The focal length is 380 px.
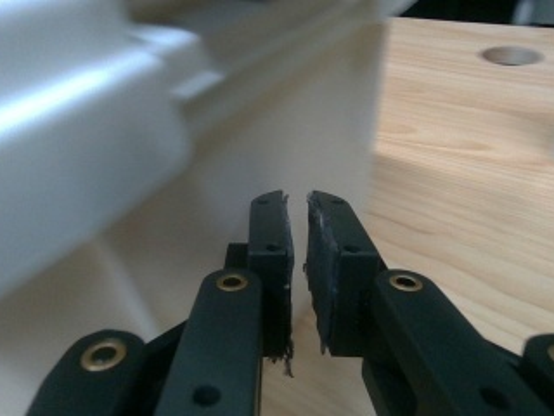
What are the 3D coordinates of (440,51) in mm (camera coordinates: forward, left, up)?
(385, -164, 158)

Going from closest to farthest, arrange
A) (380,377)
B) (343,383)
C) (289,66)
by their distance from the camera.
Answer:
(380,377) → (289,66) → (343,383)

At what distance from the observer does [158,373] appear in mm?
60

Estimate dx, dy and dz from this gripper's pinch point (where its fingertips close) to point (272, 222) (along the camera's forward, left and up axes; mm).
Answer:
(-26, 4, 3)

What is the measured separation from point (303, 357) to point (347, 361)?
18 mm

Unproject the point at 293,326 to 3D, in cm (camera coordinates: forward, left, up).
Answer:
(16.8, -0.7, -5.3)

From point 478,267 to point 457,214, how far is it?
0.04m

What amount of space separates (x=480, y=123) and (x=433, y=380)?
0.27 metres

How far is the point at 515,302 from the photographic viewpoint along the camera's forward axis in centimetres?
16.9

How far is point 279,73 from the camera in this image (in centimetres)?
8.8

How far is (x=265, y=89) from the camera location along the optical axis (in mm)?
86

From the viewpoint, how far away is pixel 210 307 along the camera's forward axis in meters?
0.06

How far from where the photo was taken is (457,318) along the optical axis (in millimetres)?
62

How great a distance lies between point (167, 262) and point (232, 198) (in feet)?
0.07

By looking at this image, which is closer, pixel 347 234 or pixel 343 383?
pixel 347 234

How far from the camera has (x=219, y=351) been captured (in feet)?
0.18

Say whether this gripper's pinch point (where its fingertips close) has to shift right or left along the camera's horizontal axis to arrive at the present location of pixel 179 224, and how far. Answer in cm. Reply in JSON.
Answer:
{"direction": "left", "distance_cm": 2.5}

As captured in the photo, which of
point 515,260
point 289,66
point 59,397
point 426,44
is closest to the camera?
point 59,397

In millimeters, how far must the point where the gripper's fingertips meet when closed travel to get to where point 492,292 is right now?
116

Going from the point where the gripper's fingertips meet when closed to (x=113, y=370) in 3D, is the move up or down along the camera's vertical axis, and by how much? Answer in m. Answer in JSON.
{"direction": "down", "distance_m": 0.017}

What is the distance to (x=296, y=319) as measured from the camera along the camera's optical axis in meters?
0.17

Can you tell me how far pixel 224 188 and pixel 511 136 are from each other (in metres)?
0.25

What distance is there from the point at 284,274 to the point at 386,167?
19.1 centimetres

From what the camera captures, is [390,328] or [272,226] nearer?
[390,328]

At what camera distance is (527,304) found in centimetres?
16.8

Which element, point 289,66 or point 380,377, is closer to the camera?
point 380,377

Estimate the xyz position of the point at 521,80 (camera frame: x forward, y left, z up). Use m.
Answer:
(0.322, -0.204, 0.106)
